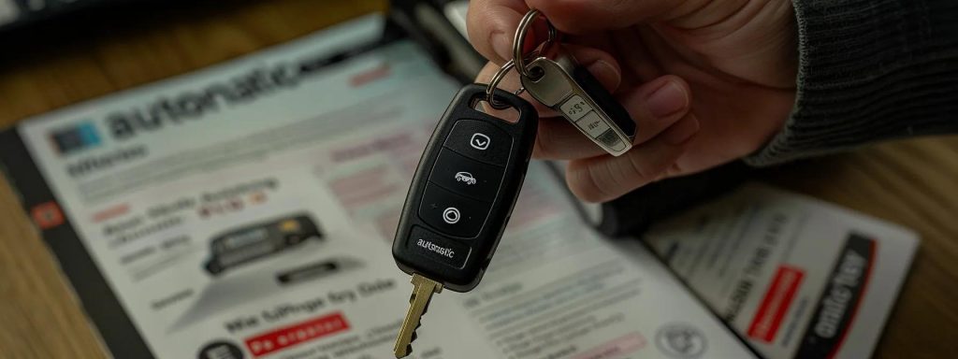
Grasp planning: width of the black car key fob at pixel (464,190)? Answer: Approx. 36 mm
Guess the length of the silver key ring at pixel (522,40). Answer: Approx. 24 mm
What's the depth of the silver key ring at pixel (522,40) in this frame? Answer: Approx. 545 mm
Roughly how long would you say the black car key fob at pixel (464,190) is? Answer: Approx. 70 mm
